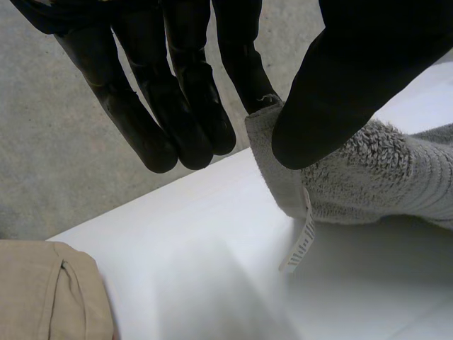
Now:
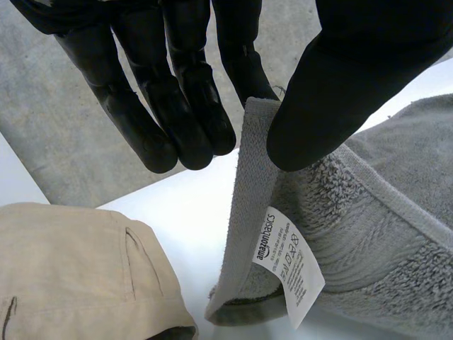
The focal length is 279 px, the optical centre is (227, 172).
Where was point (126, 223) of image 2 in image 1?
[67, 256]
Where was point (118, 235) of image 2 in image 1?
[49, 272]
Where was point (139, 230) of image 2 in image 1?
[79, 263]
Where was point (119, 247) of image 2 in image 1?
[46, 286]
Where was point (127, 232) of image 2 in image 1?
[62, 267]
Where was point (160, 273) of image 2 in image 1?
[90, 315]
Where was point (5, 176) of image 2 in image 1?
out of view
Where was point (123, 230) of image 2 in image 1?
[58, 265]
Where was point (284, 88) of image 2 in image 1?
hidden
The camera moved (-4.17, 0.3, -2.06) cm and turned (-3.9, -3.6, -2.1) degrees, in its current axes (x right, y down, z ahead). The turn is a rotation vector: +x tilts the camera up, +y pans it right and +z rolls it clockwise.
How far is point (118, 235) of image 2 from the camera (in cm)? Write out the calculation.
In image 1: (49, 272)
Lens distortion: small
Corrected for the turn = (49, 272) rotated by (3.9, 3.6, 2.1) degrees = (73, 242)
Shift in x = 73 - 118 = -45 px
Pixels from centre = 73 - 227 = -154 px
Depth = (focal length * move right - pixels from centre * move ahead) / shift = (279 * (-4.17) - (-154) * (-2.06)) / (-45) = (-1163.43 - 317.24) / (-45) = -1480.67 / (-45) = 32.9 cm
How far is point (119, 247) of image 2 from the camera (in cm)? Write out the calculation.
In image 1: (46, 286)
Lens distortion: small
Corrected for the turn = (46, 286) rotated by (3.9, 3.6, 2.1) degrees = (70, 255)
Shift in x = 70 - 119 = -49 px
Pixels from centre = 70 - 227 = -157 px
Depth = (focal length * move right - pixels from centre * move ahead) / shift = (279 * (-4.17) - (-157) * (-2.06)) / (-49) = (-1163.43 - 323.42) / (-49) = -1486.85 / (-49) = 30.3 cm
